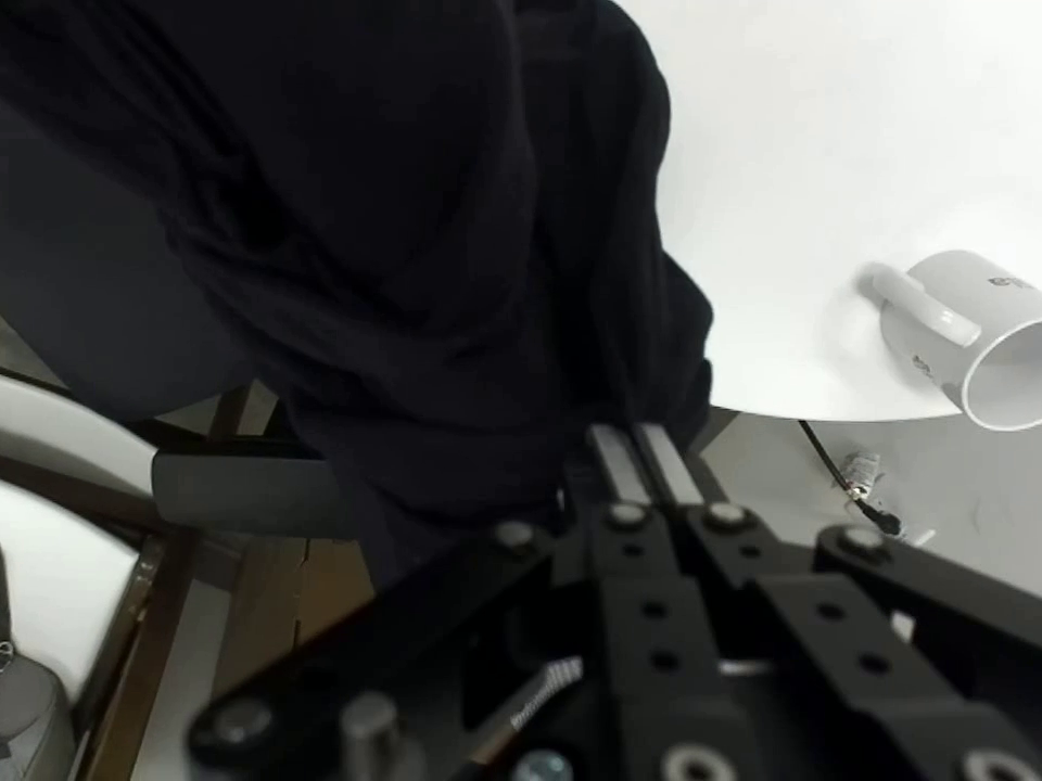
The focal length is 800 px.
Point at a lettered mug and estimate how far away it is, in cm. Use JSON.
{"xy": [1015, 372], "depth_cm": 48.8}
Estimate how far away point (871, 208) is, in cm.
49.6
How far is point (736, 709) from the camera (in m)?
0.080
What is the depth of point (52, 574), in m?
0.854
